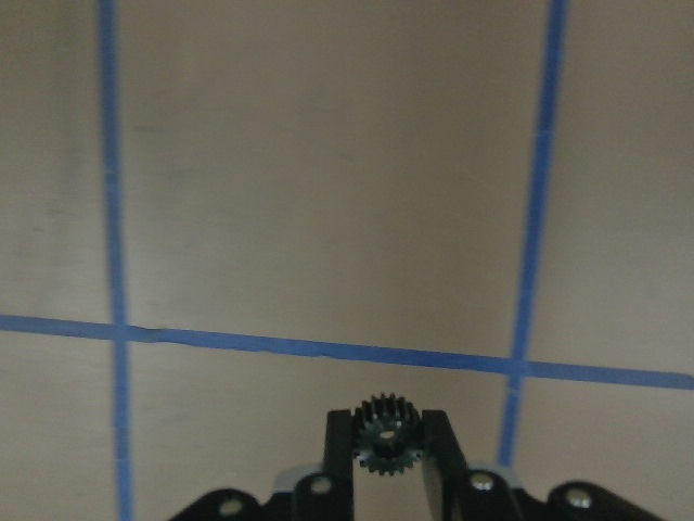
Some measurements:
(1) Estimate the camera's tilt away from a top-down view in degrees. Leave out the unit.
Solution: 12
